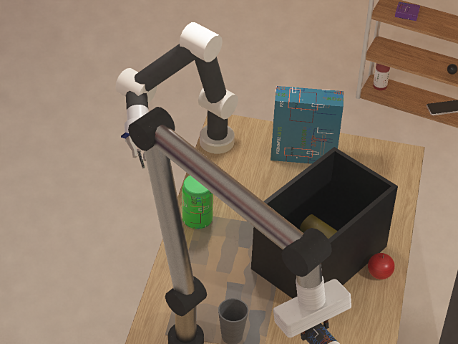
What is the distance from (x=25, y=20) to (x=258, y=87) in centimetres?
113.0

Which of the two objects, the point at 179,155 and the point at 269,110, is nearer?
the point at 179,155

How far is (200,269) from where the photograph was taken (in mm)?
2827

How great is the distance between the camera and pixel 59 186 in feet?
14.225

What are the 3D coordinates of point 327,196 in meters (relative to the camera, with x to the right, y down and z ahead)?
(0.256, 0.062, 2.934)

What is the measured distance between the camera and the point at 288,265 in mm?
2112

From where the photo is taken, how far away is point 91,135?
4548 mm

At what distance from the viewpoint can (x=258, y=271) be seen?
9.231ft

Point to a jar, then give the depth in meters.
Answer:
(196, 204), 2.856 meters

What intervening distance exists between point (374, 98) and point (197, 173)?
2.652 meters

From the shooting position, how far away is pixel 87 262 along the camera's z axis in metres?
4.064

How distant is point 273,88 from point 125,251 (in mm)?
1095

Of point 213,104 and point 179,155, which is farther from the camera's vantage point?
point 213,104

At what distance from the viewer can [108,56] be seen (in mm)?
4918

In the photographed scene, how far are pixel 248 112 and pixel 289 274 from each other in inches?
79.30

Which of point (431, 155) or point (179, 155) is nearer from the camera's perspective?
point (179, 155)

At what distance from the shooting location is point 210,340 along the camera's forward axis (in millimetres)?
2670

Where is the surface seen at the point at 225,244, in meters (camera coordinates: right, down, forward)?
(-0.010, 0.186, 2.890)
